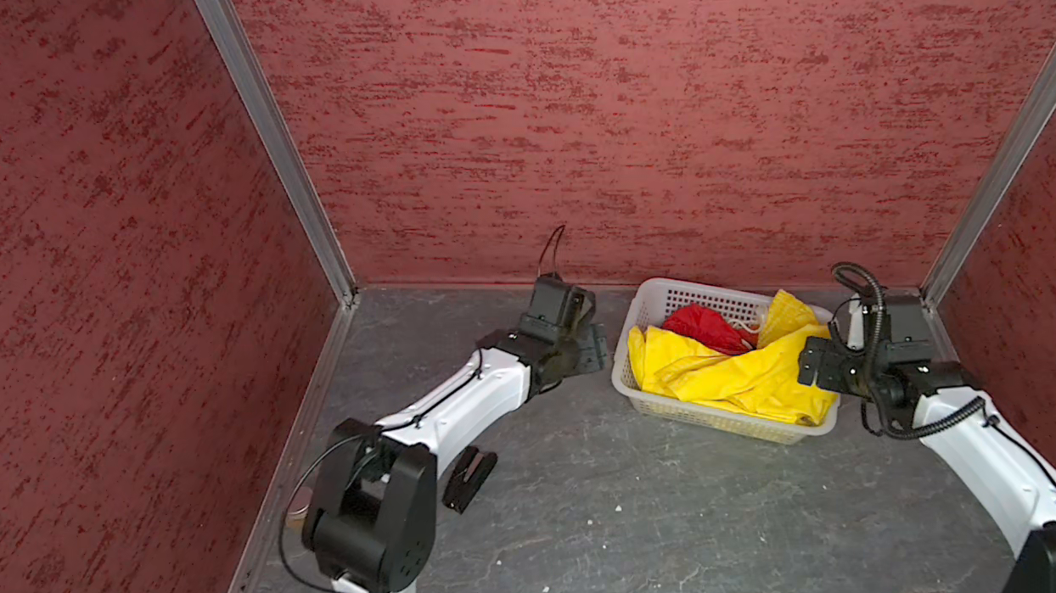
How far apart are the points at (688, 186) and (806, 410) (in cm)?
44.3
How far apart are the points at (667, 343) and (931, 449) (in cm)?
45.8
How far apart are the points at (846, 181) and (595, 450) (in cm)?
64.1
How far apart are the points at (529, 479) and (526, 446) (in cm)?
6.3
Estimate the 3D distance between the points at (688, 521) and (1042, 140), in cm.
82.2
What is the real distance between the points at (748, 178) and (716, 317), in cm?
24.9
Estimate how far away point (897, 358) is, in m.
0.684
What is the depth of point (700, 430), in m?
1.024
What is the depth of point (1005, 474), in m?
0.514
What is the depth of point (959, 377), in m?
0.629
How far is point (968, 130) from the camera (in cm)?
101.1
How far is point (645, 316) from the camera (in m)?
1.107
